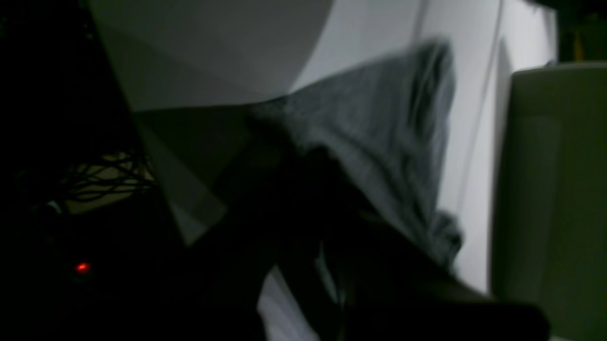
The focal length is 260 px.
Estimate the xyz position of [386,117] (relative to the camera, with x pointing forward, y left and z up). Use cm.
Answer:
(28.9, -8.7, 6.2)

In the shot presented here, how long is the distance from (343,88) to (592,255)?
0.78m

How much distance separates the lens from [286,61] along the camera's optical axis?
19.8 centimetres

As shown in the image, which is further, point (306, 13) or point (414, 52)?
point (414, 52)

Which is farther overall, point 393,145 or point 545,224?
point 545,224

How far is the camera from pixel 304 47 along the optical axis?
0.21 metres

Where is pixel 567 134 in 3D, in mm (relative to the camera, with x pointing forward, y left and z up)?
(570, -583, 87)

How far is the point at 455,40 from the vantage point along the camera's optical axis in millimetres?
390

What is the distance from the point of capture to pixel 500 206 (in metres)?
0.66

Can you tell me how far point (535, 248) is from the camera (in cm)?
68.1

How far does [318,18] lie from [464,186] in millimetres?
414

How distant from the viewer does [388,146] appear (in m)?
0.30

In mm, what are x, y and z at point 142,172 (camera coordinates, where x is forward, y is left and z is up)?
(142, 92, 0)

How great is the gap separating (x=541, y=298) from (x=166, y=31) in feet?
3.33

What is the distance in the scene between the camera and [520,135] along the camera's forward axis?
632 mm

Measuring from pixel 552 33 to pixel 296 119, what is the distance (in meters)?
1.17

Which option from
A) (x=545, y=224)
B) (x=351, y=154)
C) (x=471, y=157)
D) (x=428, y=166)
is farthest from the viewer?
(x=545, y=224)

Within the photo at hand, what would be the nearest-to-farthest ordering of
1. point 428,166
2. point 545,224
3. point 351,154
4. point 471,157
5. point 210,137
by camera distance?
point 210,137 < point 351,154 < point 428,166 < point 471,157 < point 545,224

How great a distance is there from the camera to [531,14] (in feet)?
2.22

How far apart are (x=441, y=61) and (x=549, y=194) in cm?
52.8

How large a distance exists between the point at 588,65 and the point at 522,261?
510 mm

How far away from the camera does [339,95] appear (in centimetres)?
23.8

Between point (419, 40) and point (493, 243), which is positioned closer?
point (419, 40)
